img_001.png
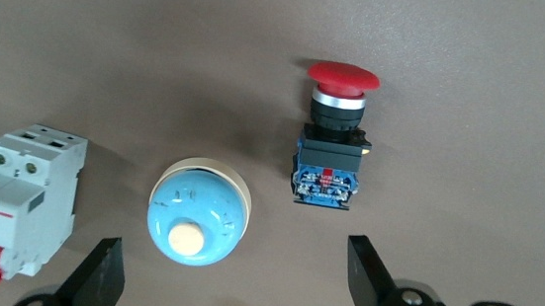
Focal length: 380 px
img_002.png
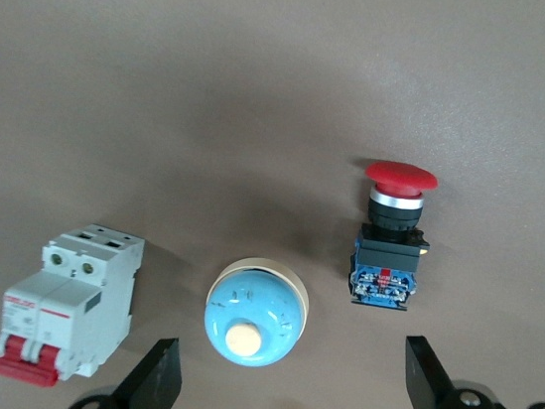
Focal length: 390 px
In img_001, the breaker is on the left.
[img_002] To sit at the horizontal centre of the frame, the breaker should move right.
